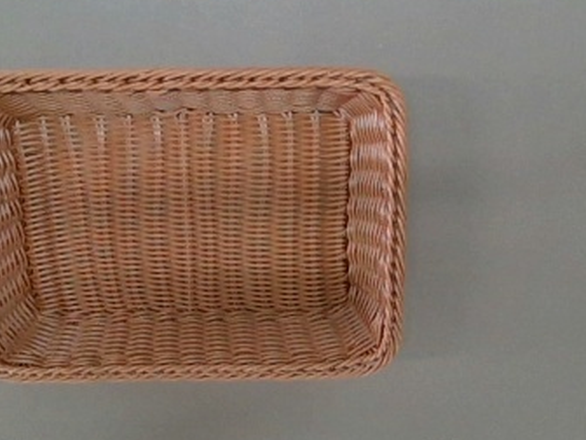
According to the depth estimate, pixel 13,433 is 609 millimeters from the camera.
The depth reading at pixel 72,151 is 541 millimeters.
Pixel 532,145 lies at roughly 565 millimeters from the camera.
